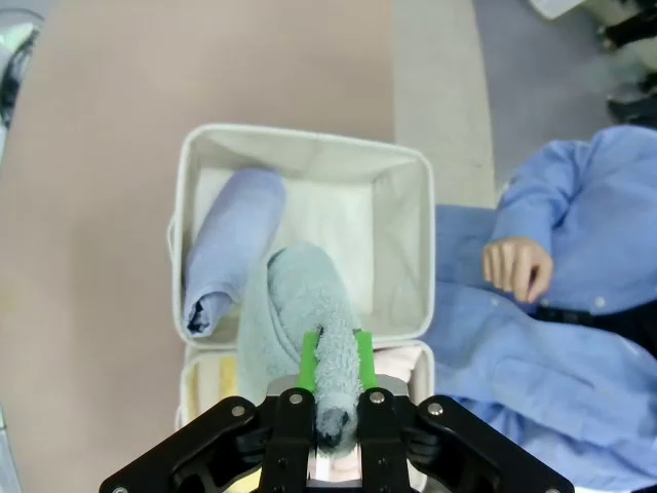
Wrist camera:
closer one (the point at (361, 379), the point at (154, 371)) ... The point at (361, 379).
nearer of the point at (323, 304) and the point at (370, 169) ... The point at (323, 304).
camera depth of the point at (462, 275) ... 22.5 inches.
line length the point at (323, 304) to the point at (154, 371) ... 15.1 inches.
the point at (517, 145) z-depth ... 72.6 inches.
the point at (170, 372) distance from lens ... 17.5 inches.
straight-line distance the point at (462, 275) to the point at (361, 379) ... 19.5 inches.
